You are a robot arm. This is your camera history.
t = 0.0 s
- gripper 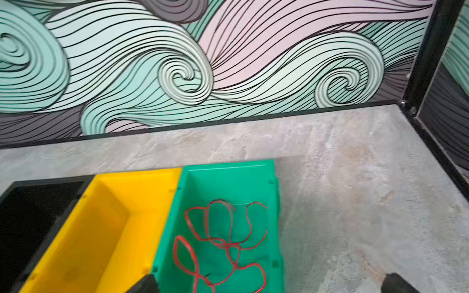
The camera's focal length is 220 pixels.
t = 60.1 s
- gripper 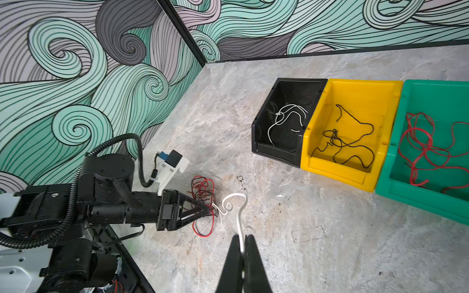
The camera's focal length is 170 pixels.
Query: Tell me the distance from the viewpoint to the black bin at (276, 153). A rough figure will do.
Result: 37 cm
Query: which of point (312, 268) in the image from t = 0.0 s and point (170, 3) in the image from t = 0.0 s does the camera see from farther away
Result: point (170, 3) in the image from t = 0.0 s
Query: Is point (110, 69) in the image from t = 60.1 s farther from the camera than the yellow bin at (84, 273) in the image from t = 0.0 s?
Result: yes
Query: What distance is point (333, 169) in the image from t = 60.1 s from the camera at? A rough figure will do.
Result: 30 cm
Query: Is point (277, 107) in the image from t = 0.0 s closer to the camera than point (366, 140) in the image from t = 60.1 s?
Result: no
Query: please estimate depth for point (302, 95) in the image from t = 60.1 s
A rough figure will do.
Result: 42 cm
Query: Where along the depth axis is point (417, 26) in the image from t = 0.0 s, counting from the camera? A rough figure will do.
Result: 38 cm
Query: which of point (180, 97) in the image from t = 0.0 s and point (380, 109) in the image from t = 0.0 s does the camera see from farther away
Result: point (180, 97) in the image from t = 0.0 s
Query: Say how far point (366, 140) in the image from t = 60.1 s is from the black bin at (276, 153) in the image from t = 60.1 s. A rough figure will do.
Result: 17 cm
